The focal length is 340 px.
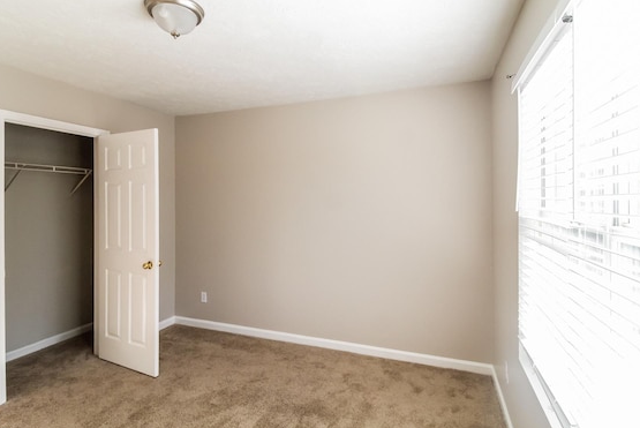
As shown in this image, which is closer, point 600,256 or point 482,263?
point 600,256

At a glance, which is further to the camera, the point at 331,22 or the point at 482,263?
the point at 482,263

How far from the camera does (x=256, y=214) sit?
3580 millimetres

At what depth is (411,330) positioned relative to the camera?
3096 millimetres

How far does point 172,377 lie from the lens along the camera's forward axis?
2.73 metres

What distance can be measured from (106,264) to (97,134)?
3.86 ft

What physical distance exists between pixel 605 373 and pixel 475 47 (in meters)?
1.95

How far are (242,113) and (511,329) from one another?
119 inches

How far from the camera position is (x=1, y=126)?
2315 mm

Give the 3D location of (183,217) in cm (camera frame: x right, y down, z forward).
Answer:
(-158, 4, 390)

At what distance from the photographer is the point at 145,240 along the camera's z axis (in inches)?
109

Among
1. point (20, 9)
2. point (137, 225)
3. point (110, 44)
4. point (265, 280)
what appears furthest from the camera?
point (265, 280)

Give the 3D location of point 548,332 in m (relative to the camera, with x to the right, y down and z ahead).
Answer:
(0.94, 0.49, 1.46)

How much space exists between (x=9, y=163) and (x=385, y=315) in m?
3.56

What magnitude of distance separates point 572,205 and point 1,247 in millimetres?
3322

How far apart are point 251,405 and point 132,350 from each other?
3.99 ft

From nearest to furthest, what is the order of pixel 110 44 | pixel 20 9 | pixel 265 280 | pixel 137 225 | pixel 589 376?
pixel 589 376
pixel 20 9
pixel 110 44
pixel 137 225
pixel 265 280

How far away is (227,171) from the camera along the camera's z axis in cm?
368

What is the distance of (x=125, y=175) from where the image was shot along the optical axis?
9.38 ft

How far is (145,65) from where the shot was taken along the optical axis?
240 centimetres

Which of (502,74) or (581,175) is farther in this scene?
(502,74)

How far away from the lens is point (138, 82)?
9.01 feet

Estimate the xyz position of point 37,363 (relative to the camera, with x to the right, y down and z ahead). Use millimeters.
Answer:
(-2466, 1306, 2902)
